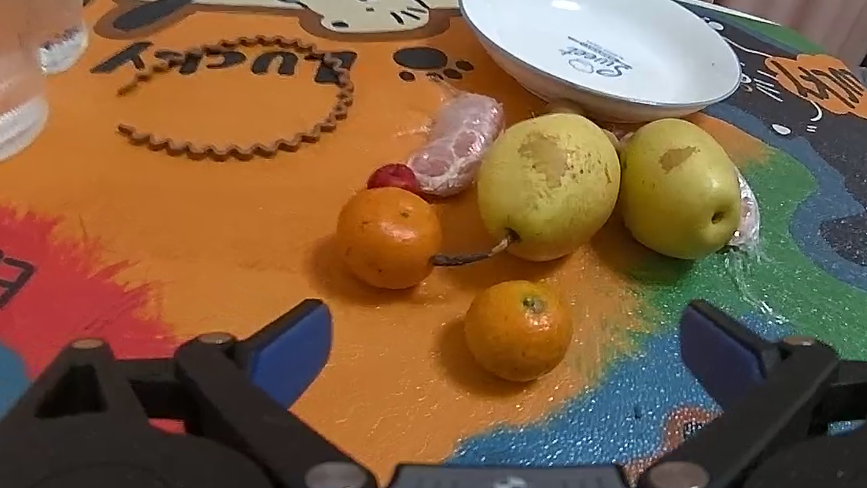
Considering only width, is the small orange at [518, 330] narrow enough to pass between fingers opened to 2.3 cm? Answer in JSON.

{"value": false}

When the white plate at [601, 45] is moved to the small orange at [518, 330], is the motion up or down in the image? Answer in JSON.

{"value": "down"}

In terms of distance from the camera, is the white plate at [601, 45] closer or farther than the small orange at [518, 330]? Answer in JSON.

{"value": "farther"}

